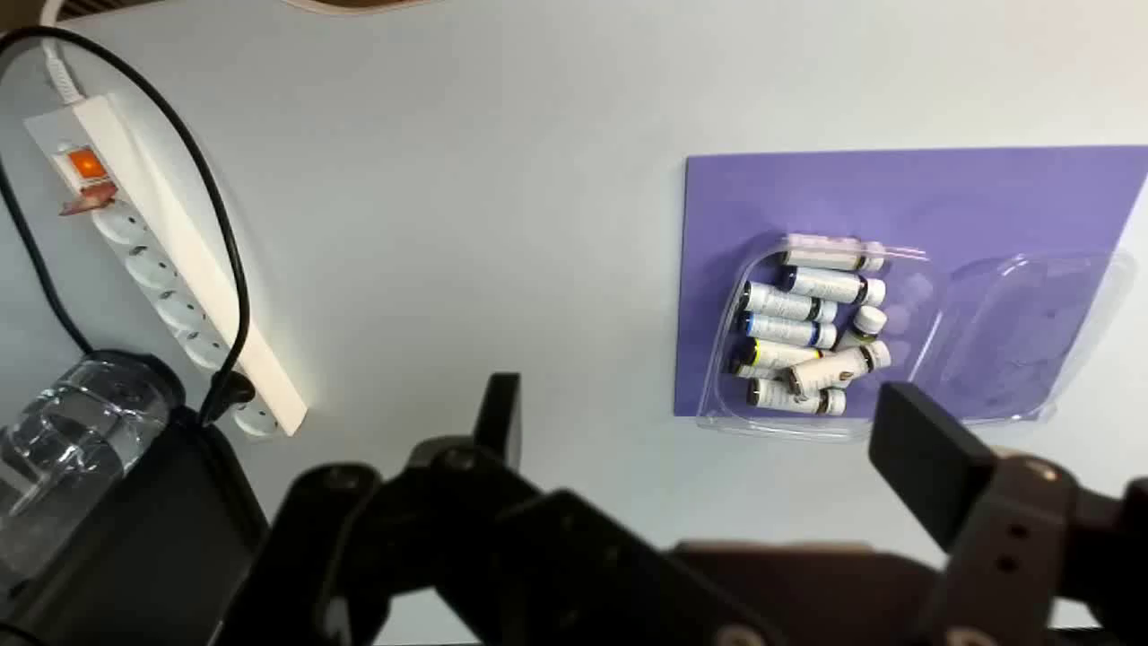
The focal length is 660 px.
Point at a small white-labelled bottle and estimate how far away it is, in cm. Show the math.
Position in the image: (767, 393)
Endpoints: (747, 391), (844, 403)
Span in pixels = √((844 − 747)² + (403 − 391)²) = 98 px
Real span ≈ 8.2 cm
Distance = focal length × real span ÷ span in pixels = 660 × 8.2 ÷ 98 = 55.2 cm
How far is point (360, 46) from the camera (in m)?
0.456
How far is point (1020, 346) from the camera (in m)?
0.556
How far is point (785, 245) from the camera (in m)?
0.499
